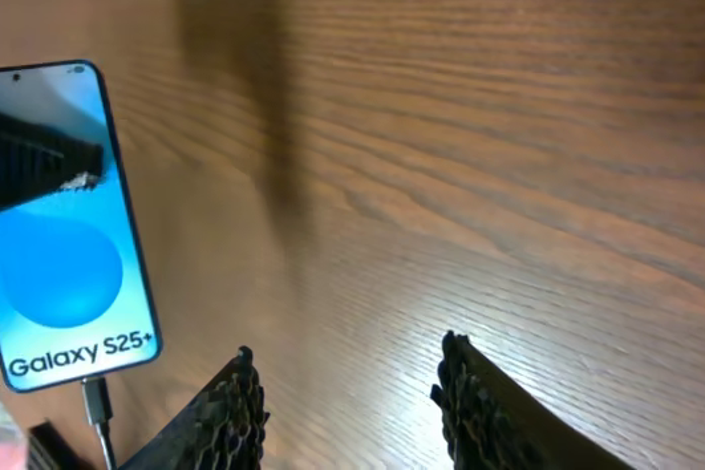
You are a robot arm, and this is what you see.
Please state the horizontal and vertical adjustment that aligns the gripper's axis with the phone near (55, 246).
138 mm left, 23 mm down

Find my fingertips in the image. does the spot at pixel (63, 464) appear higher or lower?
lower

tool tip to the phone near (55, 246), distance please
180 mm

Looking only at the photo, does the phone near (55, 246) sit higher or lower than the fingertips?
higher

